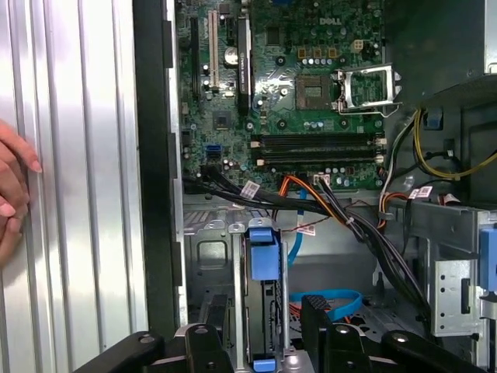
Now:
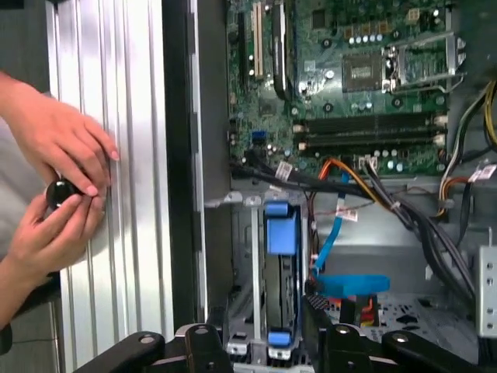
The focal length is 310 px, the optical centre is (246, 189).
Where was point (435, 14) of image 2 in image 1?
[375, 47]
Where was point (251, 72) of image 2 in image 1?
[205, 82]
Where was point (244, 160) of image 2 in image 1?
[199, 175]
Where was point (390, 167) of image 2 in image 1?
[338, 182]
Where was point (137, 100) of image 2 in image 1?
[65, 102]
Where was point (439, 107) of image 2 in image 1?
[378, 130]
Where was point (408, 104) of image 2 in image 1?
[353, 125]
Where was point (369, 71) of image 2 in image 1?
[319, 92]
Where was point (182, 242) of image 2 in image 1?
[161, 277]
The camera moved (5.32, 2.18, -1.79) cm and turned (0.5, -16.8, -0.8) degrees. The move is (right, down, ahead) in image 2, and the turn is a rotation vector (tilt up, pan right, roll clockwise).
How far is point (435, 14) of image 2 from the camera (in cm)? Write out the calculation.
Match in image 1: (375, 47)
Lens distortion: small
Without the rotation = (375, 47) rotated by (-0.5, 16.8, 0.8) degrees = (502, 26)
Disparity in x = 502 - 435 = 67 px
Pixels from centre = 502 - 246 = 256 px
Depth = (focal length * move right - pixels from centre * move ahead) / disparity = (310 * 5.32 - 256 * (-1.79)) / 67 = (1649.2 - (-458.24)) / 67 = 2107.44 / 67 = 31.5 cm
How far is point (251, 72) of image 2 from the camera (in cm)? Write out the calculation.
Match in image 1: (205, 82)
Lens distortion: small
Without the rotation = (205, 82) rotated by (-0.5, 16.8, 0.8) degrees = (298, 85)
Disparity in x = 298 - 251 = 47 px
Pixels from centre = 298 - 246 = 52 px
Depth = (focal length * move right - pixels from centre * move ahead) / disparity = (310 * 5.32 - 52 * (-1.79)) / 47 = (1649.2 - (-93.08)) / 47 = 1742.28 / 47 = 37.1 cm
